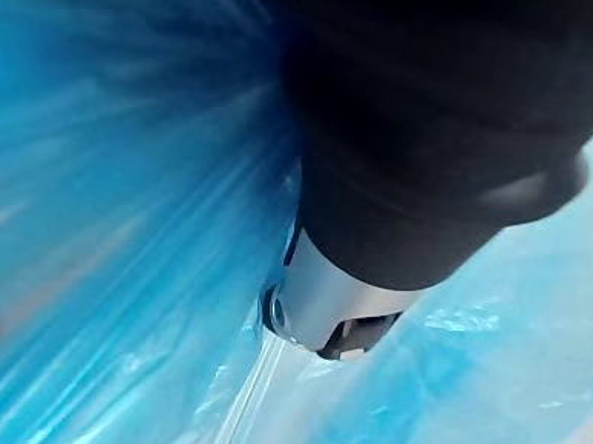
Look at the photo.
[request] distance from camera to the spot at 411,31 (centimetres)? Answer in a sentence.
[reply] I'd say 7.3 centimeters.
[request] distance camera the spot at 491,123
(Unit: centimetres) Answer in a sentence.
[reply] I'd estimate 8.2 centimeters.
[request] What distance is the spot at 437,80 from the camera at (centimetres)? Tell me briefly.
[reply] Approximately 7.9 centimeters.
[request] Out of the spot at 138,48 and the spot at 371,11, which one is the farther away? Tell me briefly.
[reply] Farther: the spot at 138,48
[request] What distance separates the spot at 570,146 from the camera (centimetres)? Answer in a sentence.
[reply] The camera is 8.7 centimeters from the spot at 570,146.
